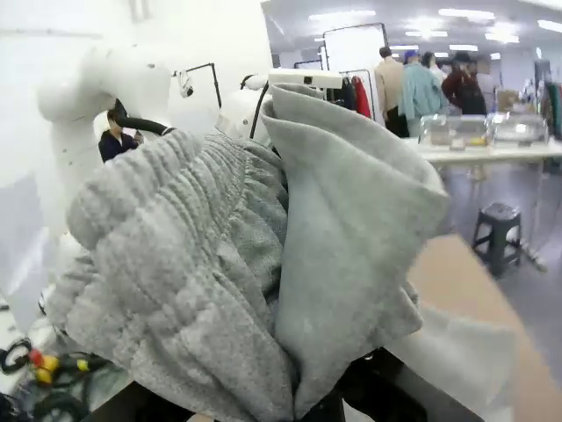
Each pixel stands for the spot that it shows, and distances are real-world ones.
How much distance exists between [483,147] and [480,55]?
4.487 meters

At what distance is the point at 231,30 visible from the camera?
3.451 metres

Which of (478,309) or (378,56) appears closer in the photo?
(478,309)

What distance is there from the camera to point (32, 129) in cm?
202.3

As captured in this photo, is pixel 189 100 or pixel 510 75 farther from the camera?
pixel 510 75

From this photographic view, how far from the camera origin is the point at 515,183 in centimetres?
314.0

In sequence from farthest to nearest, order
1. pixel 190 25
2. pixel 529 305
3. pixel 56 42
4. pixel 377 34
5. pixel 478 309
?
pixel 377 34 → pixel 190 25 → pixel 56 42 → pixel 529 305 → pixel 478 309

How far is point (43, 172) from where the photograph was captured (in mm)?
2186

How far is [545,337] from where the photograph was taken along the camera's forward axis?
46.48 inches

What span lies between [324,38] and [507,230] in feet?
12.625

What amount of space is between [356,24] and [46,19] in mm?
4329

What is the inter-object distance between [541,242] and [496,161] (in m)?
1.170

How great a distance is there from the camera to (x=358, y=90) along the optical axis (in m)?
3.713

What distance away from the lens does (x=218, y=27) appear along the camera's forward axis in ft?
11.202

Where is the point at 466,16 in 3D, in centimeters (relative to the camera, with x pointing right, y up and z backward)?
(312.3, 343.1, -391.2)

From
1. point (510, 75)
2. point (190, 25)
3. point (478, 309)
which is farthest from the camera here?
point (510, 75)

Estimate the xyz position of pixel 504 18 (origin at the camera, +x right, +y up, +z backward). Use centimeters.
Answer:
(369.9, 334.7, -353.2)

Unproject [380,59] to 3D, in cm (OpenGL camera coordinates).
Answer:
(137.6, 222.7, -388.5)

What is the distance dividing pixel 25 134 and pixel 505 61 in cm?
698.2

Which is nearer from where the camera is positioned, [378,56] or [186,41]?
[186,41]

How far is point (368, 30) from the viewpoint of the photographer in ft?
12.621

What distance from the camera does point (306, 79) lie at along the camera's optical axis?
0.299m

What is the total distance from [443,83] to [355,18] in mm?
2001
